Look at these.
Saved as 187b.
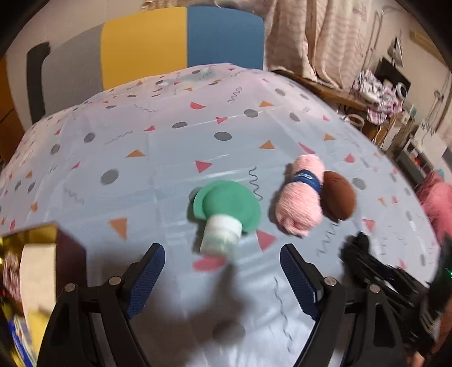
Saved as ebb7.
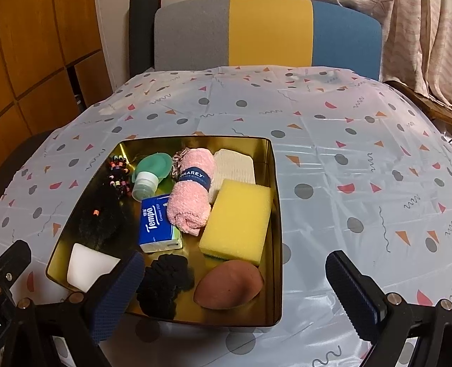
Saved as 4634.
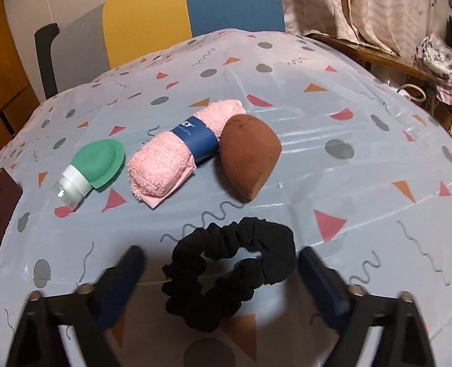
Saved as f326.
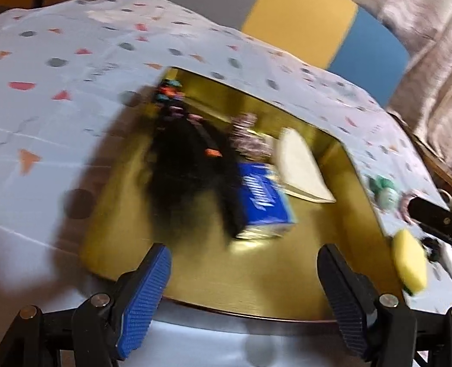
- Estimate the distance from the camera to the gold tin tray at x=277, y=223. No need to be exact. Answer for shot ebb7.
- 23 cm or so.
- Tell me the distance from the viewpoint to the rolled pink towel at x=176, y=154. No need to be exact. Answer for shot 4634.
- It's 15 cm away.
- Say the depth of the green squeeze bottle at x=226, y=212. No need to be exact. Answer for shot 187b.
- I'd estimate 17 cm.
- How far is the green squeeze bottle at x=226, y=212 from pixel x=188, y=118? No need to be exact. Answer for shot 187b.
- About 25 cm apart.
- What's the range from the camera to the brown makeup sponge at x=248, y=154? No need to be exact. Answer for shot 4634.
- Around 13 cm.
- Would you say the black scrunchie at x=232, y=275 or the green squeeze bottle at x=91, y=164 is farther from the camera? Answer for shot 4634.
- The green squeeze bottle.
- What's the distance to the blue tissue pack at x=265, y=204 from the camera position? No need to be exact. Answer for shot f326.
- Around 24 cm.
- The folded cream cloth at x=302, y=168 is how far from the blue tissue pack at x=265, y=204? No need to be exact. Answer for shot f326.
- Roughly 12 cm.
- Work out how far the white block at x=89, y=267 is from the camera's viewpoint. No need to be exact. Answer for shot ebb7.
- It's 21 cm away.
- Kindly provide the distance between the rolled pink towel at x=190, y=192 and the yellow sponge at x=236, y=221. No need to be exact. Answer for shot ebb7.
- roughly 6 cm
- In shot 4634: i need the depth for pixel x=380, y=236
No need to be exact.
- Roughly 12 cm from the viewpoint.
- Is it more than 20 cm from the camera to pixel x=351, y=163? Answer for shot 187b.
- yes
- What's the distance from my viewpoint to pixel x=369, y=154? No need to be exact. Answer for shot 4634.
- I'd estimate 17 cm.
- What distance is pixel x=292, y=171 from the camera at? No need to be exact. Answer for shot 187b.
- It's roughly 23 cm from the lens.
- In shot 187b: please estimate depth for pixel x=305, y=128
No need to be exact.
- Around 32 cm.
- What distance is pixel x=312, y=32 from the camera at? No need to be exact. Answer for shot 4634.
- Roughly 69 cm.
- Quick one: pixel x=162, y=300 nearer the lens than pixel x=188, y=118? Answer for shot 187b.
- yes
